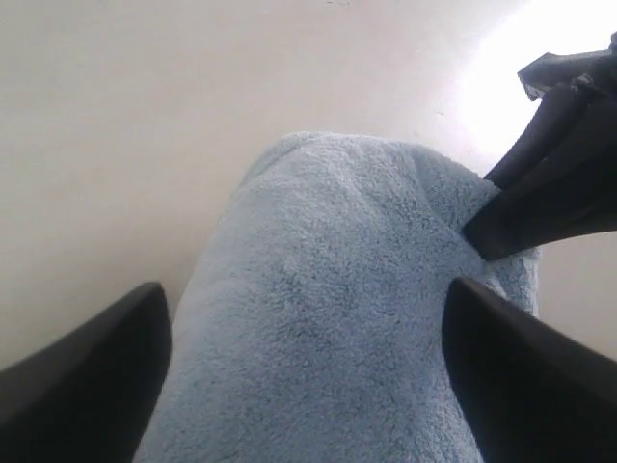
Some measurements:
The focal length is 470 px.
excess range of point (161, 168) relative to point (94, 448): 16.2 centimeters.
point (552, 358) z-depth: 8.0 centimeters.
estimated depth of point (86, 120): 23.2 centimeters.
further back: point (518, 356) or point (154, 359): Point (154, 359).
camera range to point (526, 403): 8.1 centimeters.
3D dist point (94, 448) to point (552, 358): 7.7 centimeters.
